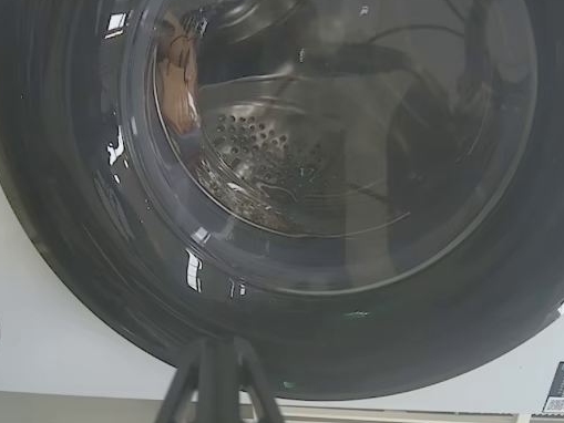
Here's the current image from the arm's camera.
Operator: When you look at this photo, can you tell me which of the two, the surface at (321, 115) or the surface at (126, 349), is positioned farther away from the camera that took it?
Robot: the surface at (126, 349)
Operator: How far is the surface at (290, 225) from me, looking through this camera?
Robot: 45.2 cm.
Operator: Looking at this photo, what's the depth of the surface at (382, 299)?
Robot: I'd estimate 43.8 cm.
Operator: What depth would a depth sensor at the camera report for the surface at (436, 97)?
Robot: Around 39.0 cm.
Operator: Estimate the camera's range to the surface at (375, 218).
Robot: The surface at (375, 218) sits about 43.7 cm away.
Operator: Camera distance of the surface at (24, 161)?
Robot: It's roughly 37.4 cm from the lens.
